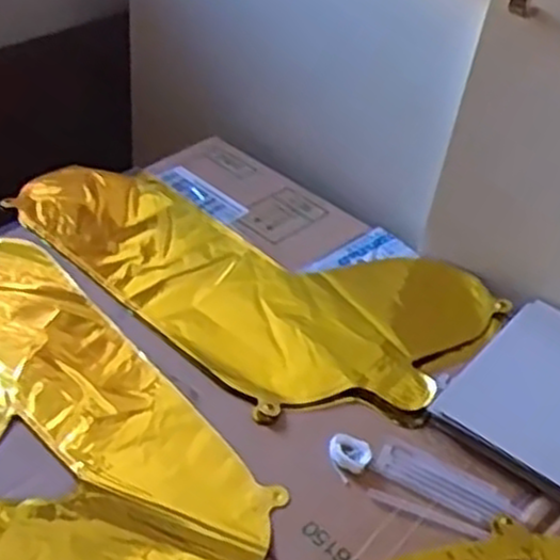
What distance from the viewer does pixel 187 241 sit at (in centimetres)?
74.2

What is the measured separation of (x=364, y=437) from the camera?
0.580 metres

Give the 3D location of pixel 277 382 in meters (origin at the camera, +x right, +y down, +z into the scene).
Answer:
(-0.002, 0.076, 0.609)

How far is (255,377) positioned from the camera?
2.002 ft

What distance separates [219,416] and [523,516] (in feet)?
0.707

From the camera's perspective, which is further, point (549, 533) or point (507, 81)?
point (507, 81)

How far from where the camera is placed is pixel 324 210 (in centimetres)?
80.8

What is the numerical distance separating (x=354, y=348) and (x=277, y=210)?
194mm

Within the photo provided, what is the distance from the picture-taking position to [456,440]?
0.595 metres

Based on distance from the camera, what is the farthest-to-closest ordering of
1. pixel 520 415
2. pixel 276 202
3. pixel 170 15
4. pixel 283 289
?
pixel 170 15 > pixel 276 202 > pixel 283 289 > pixel 520 415

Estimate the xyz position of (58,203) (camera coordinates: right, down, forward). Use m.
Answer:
(-0.210, -0.073, 0.773)

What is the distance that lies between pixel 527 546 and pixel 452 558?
0.163 feet

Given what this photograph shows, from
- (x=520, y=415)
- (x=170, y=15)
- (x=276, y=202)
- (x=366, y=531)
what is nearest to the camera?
(x=366, y=531)

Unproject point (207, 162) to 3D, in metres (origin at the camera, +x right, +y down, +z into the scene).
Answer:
(-0.074, -0.119, 0.847)

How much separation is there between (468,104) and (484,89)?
17 mm

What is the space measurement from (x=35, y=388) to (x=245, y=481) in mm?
169

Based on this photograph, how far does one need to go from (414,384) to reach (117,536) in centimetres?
24.9

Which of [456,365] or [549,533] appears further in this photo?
[456,365]

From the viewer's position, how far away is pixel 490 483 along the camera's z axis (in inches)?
22.36

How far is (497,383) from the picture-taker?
623 millimetres

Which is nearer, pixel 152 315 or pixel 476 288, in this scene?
pixel 152 315

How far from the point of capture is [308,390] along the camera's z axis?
0.607 metres

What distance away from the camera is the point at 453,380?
0.626 metres
